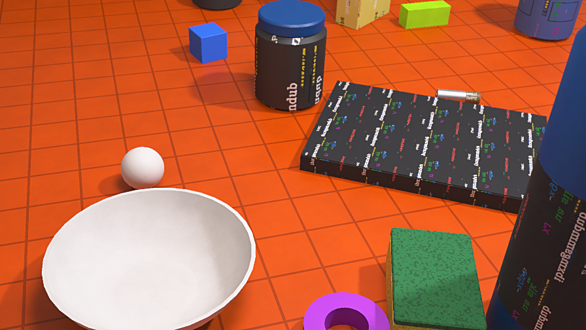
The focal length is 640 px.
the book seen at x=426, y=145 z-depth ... 65.2 cm
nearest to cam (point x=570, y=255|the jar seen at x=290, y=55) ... point x=570, y=255
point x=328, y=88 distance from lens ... 78.0 cm
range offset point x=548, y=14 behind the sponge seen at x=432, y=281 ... 41.8 cm
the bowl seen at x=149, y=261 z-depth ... 52.4 cm
